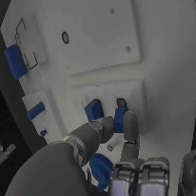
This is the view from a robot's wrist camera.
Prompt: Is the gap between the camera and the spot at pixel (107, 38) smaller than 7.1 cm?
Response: no

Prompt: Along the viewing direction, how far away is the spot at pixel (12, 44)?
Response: about 28.1 cm

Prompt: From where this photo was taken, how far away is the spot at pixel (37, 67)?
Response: about 24.8 cm

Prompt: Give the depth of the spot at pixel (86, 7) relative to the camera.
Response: about 12.7 cm

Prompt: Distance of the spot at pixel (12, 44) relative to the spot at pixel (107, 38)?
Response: about 27.1 cm

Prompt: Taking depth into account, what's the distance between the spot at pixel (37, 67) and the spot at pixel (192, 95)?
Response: about 25.5 cm

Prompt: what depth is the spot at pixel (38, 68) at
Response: about 24.7 cm

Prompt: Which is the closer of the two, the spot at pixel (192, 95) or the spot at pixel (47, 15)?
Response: the spot at pixel (192, 95)

